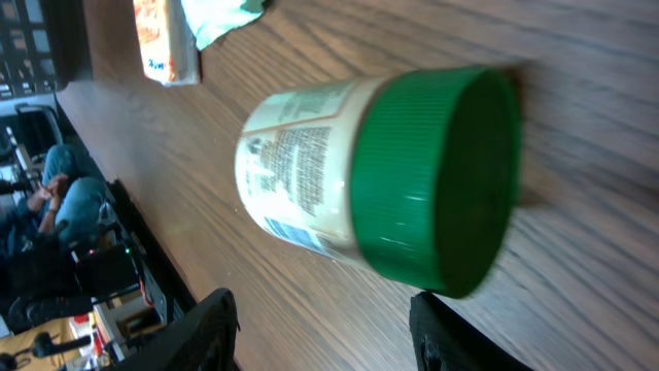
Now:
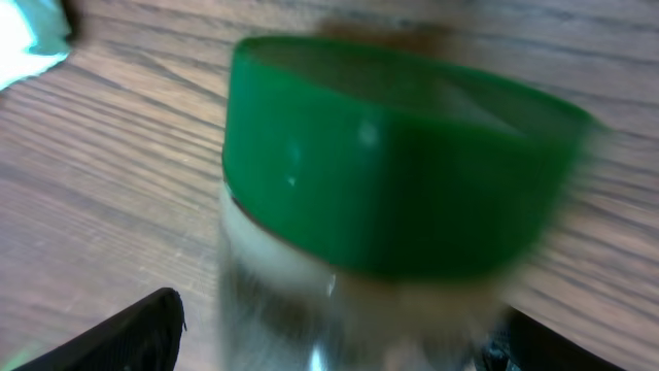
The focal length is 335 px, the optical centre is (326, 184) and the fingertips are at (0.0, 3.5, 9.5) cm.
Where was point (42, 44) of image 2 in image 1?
[247, 4]
